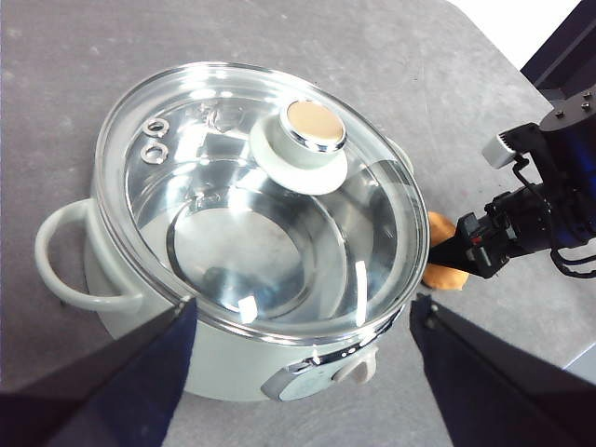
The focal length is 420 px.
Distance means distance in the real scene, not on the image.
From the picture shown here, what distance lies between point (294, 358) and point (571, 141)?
0.886 feet

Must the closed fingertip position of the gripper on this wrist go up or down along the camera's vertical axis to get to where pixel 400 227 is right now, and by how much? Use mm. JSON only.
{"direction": "up", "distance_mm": 24}

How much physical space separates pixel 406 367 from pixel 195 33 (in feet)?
1.662

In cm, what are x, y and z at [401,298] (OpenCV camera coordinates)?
(6.4, 4.9, 28.1)

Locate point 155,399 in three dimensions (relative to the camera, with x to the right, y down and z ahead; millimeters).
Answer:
(-36, 42, 102)

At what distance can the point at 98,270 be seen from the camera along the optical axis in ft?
0.866

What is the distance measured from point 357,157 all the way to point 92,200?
22.0 cm

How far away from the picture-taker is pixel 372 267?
1.096 feet

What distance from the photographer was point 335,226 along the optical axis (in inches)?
15.73

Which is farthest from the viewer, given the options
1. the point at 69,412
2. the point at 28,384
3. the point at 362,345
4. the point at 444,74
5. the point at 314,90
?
the point at 444,74

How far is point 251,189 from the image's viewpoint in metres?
0.411

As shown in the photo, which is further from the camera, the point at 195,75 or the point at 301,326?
the point at 195,75

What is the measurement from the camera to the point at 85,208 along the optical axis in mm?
255

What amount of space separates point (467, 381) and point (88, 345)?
0.306 m

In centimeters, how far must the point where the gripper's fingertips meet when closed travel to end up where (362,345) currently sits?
14.6

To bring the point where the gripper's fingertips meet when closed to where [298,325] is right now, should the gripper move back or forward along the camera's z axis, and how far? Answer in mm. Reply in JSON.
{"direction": "forward", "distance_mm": 112}

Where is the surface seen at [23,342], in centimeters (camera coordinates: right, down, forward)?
(-20.4, 8.6, 30.7)

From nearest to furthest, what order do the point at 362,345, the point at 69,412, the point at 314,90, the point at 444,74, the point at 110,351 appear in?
the point at 69,412 < the point at 110,351 < the point at 362,345 < the point at 314,90 < the point at 444,74

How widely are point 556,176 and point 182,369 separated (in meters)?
0.352

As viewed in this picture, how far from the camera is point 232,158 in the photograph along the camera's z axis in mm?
377

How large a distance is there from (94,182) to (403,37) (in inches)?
29.55

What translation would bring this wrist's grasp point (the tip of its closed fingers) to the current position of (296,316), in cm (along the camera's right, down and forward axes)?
(-0.7, 5.0, 21.9)

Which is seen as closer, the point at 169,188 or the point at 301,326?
the point at 301,326

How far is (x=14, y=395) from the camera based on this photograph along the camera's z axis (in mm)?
66

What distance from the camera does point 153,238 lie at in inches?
13.18

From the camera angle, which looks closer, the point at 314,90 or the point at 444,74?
the point at 314,90

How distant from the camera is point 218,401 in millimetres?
334
